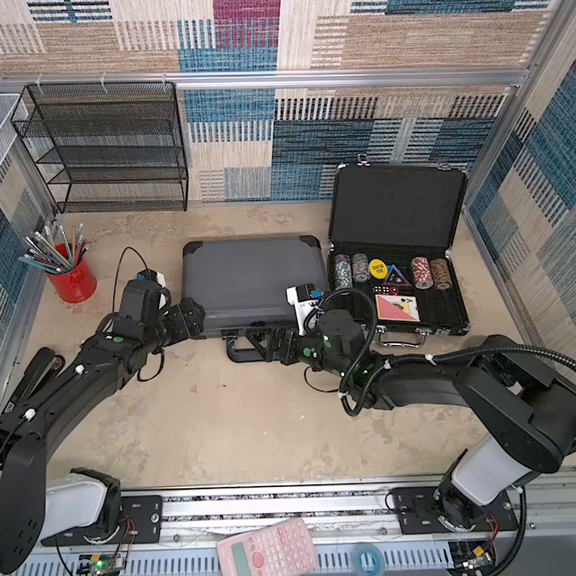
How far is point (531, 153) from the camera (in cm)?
98.6
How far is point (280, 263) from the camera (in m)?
0.95
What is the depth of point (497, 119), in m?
1.06
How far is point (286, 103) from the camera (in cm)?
103.8
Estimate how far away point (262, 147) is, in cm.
113.6
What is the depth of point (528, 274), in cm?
101.6
